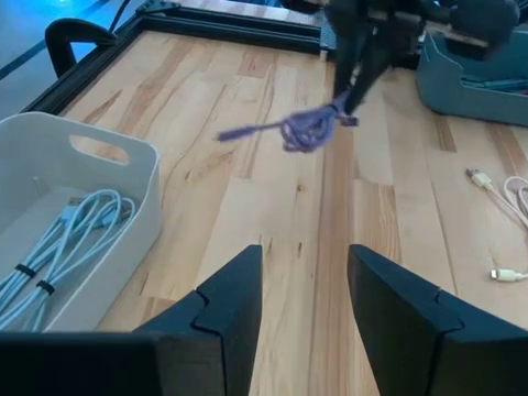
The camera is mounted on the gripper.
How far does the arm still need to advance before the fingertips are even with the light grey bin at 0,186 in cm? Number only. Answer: 18.5
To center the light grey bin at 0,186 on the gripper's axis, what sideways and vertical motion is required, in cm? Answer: 24.2 left, then 3.4 down
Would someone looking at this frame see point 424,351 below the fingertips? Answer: yes
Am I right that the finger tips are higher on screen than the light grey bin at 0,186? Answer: no
